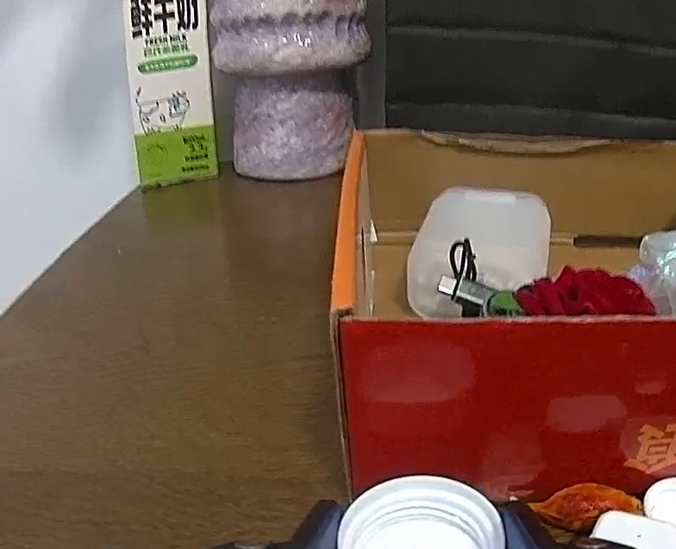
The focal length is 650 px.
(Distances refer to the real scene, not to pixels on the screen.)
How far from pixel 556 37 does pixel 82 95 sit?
0.48 m

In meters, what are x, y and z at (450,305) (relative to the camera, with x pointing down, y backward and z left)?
(0.014, -0.291, -0.051)

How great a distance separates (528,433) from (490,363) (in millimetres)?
29

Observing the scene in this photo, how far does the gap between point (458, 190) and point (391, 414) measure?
200 mm

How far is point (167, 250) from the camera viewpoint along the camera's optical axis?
1.386ft

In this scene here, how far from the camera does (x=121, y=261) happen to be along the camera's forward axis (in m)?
0.41

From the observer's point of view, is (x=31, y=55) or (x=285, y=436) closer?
(x=285, y=436)

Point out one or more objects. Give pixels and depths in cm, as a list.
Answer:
- desk [128, 402]: 26.6 cm

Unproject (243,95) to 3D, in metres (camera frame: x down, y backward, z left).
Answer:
(-0.156, -0.541, 0.084)

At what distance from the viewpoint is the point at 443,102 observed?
508mm

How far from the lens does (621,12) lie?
460 millimetres

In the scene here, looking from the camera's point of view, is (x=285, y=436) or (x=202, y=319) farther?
(x=202, y=319)

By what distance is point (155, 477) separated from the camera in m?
0.22

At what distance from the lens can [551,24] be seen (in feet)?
1.56

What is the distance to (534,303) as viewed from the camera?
8.91 inches

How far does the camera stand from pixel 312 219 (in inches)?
17.94

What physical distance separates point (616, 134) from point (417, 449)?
1.367 ft

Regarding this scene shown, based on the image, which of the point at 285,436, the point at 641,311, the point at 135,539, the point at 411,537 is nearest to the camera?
the point at 411,537
